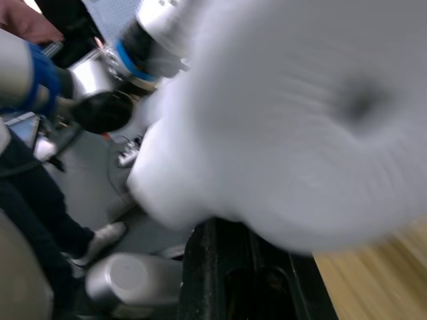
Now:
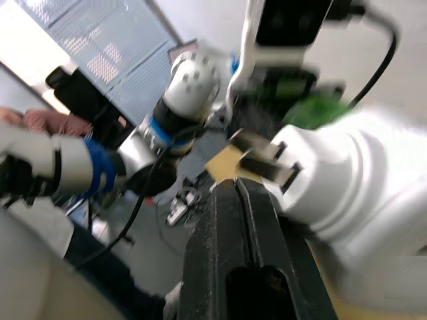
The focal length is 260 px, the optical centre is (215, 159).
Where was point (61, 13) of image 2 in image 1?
out of view
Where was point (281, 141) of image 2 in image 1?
moved
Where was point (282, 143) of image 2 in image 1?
moved
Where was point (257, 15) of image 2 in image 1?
out of view
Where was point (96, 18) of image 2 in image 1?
out of view
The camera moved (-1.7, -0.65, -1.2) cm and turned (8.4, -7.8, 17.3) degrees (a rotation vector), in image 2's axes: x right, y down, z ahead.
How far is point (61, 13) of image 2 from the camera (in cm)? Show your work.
Same point in image 1: out of view, so can't triangulate
Estimated depth: about 106.4 cm
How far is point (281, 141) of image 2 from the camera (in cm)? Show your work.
Same point in image 1: it moved, so can't triangulate
Estimated depth: about 8.4 cm
